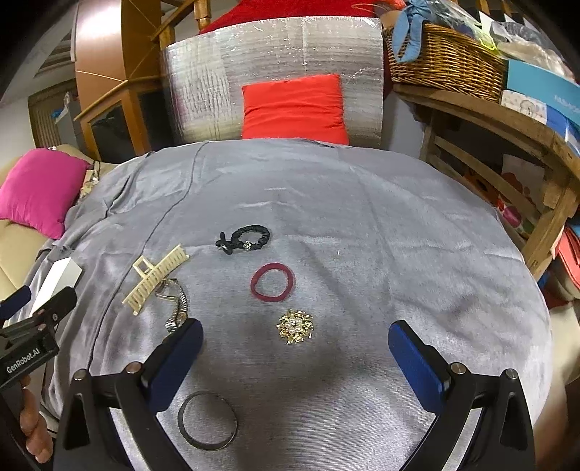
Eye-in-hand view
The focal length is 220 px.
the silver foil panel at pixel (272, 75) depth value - 72.3 centimeters
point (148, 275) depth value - 27.5 centimeters
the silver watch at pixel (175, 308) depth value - 25.4 centimeters
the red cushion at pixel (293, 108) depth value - 71.5 centimeters
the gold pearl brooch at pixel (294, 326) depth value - 21.8 centimeters
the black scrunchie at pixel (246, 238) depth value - 34.1 centimeters
